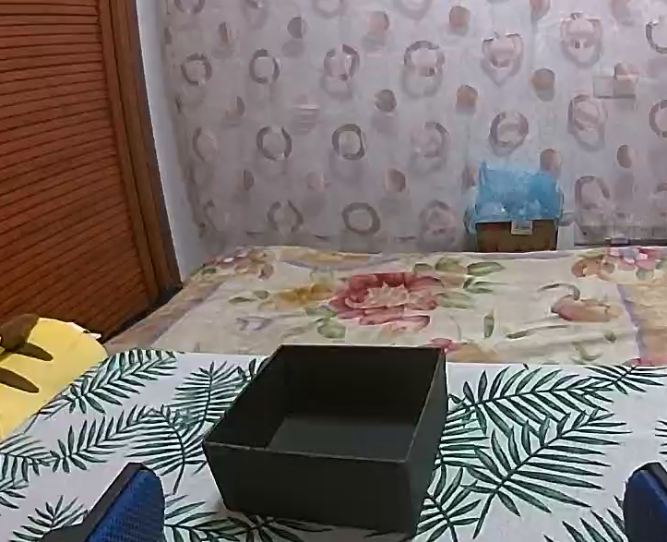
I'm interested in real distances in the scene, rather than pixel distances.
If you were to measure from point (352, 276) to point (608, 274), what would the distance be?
0.665 m

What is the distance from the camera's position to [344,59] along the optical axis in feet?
7.079

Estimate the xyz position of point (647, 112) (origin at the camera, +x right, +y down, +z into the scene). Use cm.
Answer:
(117.7, -63.2, 187.8)

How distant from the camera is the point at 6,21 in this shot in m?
0.997

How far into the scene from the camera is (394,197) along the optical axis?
90.24 inches

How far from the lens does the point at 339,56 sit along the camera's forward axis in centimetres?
215.7

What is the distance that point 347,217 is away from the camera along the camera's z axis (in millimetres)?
2372

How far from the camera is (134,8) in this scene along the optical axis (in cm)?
219.0

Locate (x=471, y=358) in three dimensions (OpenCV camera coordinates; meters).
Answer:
(0.258, 0.163, 1.033)

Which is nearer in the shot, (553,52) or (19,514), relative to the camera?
(19,514)

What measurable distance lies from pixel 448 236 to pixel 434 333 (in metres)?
1.189

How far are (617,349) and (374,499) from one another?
84.7 cm

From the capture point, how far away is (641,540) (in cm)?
9.0

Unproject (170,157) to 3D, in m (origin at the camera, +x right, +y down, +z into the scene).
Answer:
(-0.737, -0.513, 2.455)

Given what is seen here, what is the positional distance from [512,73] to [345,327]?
134.3 centimetres

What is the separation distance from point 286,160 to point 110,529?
2329mm

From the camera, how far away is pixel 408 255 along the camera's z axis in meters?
1.596

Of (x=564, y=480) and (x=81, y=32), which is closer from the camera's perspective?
(x=564, y=480)

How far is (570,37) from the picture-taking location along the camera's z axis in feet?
6.234

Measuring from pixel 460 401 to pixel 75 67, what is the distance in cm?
125.6

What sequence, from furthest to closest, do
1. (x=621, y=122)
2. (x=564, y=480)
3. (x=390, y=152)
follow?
(x=390, y=152) > (x=621, y=122) > (x=564, y=480)

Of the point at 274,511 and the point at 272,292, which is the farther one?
the point at 272,292

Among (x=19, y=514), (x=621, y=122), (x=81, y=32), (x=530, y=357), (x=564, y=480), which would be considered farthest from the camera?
(x=621, y=122)
